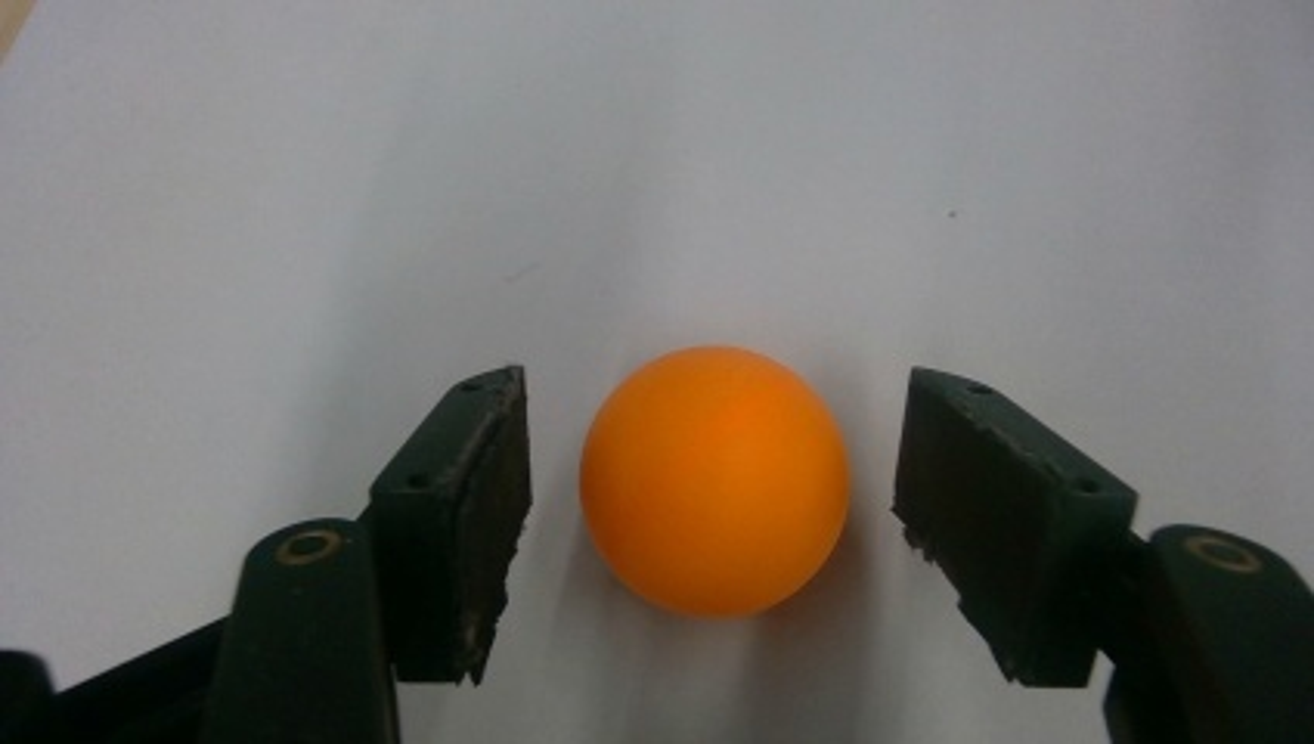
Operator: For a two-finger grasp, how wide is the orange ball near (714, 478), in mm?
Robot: 40
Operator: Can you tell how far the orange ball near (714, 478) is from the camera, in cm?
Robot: 9.1
